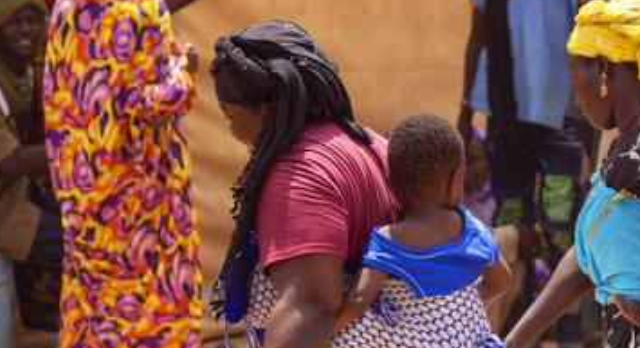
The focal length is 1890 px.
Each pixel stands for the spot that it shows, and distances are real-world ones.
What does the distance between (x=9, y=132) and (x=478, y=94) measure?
81.2 inches

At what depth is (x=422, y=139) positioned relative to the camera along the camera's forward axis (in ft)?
11.8

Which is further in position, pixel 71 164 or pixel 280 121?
pixel 71 164

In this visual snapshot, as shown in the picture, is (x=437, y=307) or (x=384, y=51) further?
(x=384, y=51)

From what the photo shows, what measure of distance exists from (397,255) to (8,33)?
189 inches

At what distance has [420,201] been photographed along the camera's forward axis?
3614 millimetres

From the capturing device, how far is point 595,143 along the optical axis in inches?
326

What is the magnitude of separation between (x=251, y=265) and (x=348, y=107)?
37 centimetres

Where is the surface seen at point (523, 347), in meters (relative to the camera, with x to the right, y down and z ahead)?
(0.47, 0.40, 4.36)

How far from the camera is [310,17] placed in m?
8.97

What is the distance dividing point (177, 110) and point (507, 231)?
82.4 inches

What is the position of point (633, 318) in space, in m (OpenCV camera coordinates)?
(0.69, 0.32, 4.15)

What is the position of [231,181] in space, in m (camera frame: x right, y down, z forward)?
(-0.42, 0.03, 9.09)

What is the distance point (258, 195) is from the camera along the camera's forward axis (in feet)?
11.6

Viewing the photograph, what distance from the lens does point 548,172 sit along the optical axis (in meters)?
8.15

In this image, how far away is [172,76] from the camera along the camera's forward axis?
6.57 m

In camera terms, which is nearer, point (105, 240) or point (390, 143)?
point (390, 143)

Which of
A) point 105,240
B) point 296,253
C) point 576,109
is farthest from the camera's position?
point 576,109

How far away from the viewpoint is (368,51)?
9072 mm

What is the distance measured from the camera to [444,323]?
3.58m

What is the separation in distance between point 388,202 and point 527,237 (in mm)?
4642

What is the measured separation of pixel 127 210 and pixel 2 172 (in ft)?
4.99

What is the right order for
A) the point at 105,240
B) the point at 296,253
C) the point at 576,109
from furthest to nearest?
the point at 576,109, the point at 105,240, the point at 296,253
